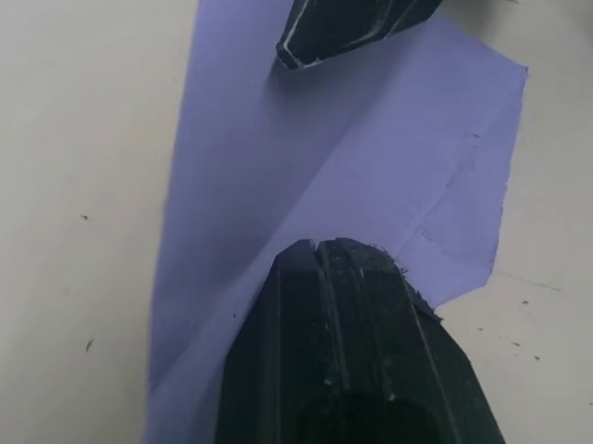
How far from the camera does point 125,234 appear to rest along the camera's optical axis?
0.095 meters

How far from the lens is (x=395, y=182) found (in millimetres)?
105

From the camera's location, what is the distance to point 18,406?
8.1 cm

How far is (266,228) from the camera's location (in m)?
0.097

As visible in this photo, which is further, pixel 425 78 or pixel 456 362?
pixel 425 78

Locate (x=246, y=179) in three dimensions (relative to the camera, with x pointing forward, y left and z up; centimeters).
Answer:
(10.0, 1.1, 0.9)

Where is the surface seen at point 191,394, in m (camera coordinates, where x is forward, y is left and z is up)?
(0.078, 0.018, -0.029)

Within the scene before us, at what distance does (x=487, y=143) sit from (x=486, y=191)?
0.041ft

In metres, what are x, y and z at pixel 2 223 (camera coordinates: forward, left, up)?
(0.096, 0.061, 0.000)

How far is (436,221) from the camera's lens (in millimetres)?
102

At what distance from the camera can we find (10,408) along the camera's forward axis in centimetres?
8.1

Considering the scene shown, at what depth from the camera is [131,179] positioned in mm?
99

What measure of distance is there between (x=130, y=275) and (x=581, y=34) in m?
0.144

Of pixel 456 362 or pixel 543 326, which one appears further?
pixel 543 326

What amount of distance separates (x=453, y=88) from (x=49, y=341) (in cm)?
10.6

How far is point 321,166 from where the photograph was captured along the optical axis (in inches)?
4.16

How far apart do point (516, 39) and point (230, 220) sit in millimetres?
99

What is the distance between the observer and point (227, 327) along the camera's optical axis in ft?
0.273

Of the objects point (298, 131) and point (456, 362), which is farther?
point (298, 131)

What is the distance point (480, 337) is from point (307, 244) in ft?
0.144
